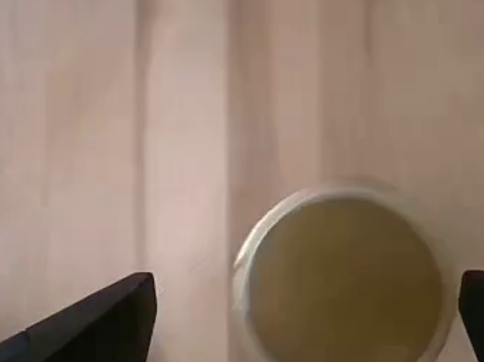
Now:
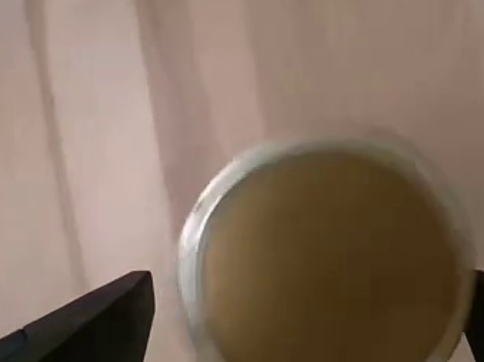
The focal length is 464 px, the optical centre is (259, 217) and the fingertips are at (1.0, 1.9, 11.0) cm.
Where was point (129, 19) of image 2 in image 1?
[219, 60]
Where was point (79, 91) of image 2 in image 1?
[167, 114]
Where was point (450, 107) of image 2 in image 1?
[480, 172]
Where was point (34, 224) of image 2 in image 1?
[111, 216]
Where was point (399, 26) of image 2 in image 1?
[447, 98]
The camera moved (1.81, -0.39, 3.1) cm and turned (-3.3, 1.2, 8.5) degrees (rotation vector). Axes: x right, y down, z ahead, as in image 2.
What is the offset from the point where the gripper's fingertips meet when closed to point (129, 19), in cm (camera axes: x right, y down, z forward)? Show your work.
Same point in image 1: (219, 60)
Lens distortion: small
Corrected for the turn = (219, 60) rotated by (3.3, -1.2, -8.5) degrees = (183, 38)
Disparity in x = 183 - 129 = 54 px
Pixels from centre = 183 - 259 = -76 px
Depth = (focal length · move right - pixels from centre · move ahead) / disparity = (464 · 1.81 - (-76) · 3.1) / 54 = (839.84 - (-235.6)) / 54 = 1075.44 / 54 = 19.9 cm
Right of the camera = (x - centre x) · depth / focal length = (129 - 259) · 19.9 / 464 = -5.6 cm
Down from the camera = (y - centre y) · depth / focal length = (19 - 217) · 19.9 / 464 = -8.5 cm
From the fingertips = (right, down, depth) - fingertips = (-5.6, -8.5, 19.9) - (1.0, 1.9, 11.0) = (-6.6, -10.4, 8.9) cm
Between the fingers? no
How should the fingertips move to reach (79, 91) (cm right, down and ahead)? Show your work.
Same point in image 1: (167, 114)
Lens distortion: small
Corrected for the turn = (167, 114) rotated by (3.3, -1.2, -8.5) degrees = (139, 101)
Disparity in x = 139 - 79 = 60 px
Pixels from centre = 139 - 259 = -120 px
Depth = (focal length · move right - pixels from centre · move ahead) / disparity = (464 · 1.81 - (-120) · 3.1) / 60 = (839.84 - (-372)) / 60 = 1211.84 / 60 = 20.2 cm
Right of the camera = (x - centre x) · depth / focal length = (79 - 259) · 20.2 / 464 = -7.8 cm
Down from the camera = (y - centre y) · depth / focal length = (91 - 217) · 20.2 / 464 = -5.5 cm
From the fingertips = (right, down, depth) - fingertips = (-7.8, -5.5, 20.2) - (1.0, 1.9, 11.0) = (-8.8, -7.4, 9.2) cm
Between the fingers? no
